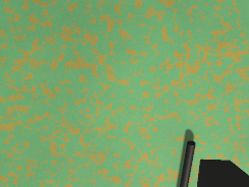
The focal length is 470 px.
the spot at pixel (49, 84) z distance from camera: 0.198 meters
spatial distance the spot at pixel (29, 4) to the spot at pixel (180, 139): 0.088 meters
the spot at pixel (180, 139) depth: 0.211 meters
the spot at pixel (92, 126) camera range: 0.208 meters
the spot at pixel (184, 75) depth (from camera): 0.196 meters
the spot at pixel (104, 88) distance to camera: 0.199 meters
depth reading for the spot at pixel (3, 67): 0.194 meters
